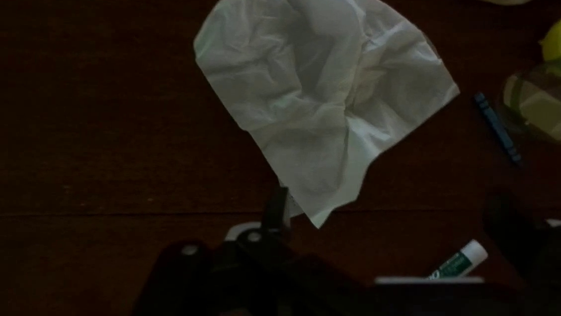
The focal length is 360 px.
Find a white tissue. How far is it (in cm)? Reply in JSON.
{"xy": [330, 79], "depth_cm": 29.3}
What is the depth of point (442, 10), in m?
0.320
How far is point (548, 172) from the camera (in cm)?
35.2
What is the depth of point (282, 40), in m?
0.287
